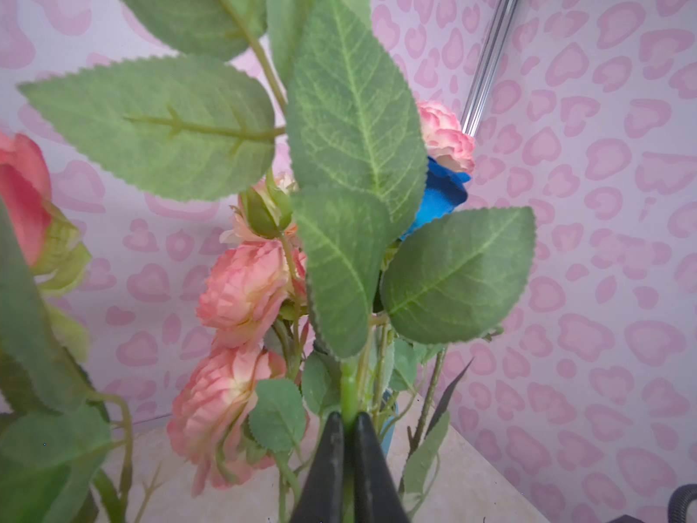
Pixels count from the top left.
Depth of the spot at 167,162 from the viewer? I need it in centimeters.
7.2
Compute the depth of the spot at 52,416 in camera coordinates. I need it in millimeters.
83
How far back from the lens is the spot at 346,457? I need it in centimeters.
8.4
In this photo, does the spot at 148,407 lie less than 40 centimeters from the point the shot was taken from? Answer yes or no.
No.
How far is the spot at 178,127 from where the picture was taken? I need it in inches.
2.8
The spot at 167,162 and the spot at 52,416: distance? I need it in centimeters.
7.6
